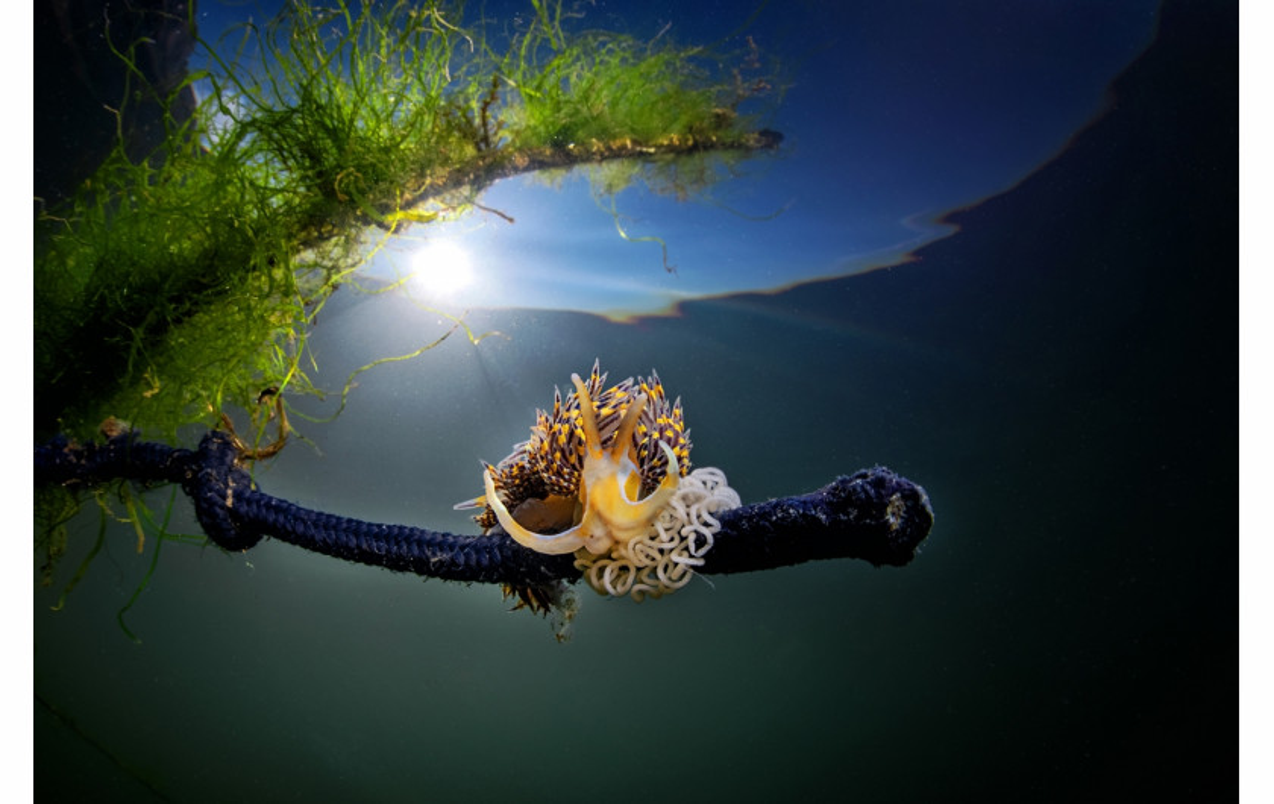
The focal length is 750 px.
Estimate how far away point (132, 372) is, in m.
0.178
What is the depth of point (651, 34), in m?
0.193
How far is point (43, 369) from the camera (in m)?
0.181
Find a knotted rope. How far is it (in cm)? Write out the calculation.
Location: (254, 516)
Endpoints: (35, 480), (921, 540)
Size in the image = √((921 − 35)² + (540 − 480)²) = 888 px
True size ≈ 17.0 cm
Depth = focal length × true size ÷ size in the image = 750 × 17.0 ÷ 888 = 14.4 cm
